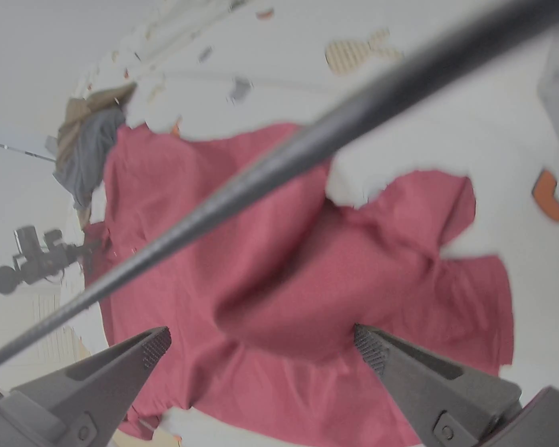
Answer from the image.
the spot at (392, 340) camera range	6.9 centimetres
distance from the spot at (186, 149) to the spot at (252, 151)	8.1 centimetres
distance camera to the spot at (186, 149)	22.2 centimetres
